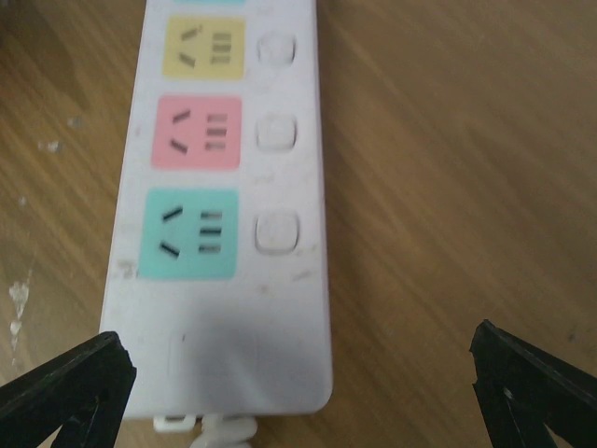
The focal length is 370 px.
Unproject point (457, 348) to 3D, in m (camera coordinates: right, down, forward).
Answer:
(0.068, 0.053, 0.156)

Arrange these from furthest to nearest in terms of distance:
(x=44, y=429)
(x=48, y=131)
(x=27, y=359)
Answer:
1. (x=48, y=131)
2. (x=27, y=359)
3. (x=44, y=429)

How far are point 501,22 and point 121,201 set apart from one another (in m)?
0.23

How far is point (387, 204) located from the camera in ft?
0.57

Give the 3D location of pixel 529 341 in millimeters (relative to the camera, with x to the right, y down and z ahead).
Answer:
(101, 51, 159)

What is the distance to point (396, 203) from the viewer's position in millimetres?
174

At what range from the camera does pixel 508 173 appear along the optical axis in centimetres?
18.4

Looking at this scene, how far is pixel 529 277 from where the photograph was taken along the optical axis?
0.551 feet

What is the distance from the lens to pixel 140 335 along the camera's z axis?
11.9cm

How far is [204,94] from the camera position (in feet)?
0.49

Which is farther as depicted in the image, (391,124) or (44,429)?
(391,124)

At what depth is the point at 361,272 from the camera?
163mm

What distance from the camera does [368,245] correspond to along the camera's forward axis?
0.548 feet

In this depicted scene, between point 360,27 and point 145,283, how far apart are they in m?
0.18

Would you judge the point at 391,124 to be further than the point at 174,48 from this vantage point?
Yes

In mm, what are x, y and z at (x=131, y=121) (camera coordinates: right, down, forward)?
(-67, -41, 144)

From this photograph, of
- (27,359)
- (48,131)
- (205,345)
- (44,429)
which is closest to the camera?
(44,429)

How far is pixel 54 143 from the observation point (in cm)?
17.1

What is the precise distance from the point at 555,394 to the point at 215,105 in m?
0.14

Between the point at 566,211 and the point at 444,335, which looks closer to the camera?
the point at 444,335

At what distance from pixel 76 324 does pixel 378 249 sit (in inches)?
5.19

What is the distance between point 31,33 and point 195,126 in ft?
0.41

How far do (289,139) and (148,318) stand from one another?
0.08 meters
